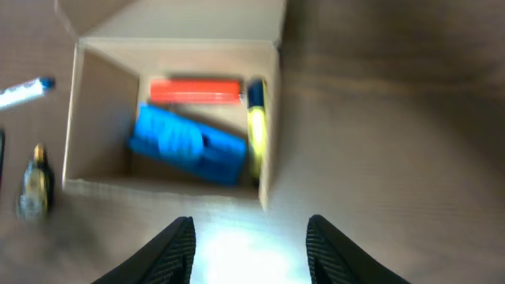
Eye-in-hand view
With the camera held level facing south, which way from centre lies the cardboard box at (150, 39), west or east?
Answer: east
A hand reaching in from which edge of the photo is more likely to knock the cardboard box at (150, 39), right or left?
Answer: left
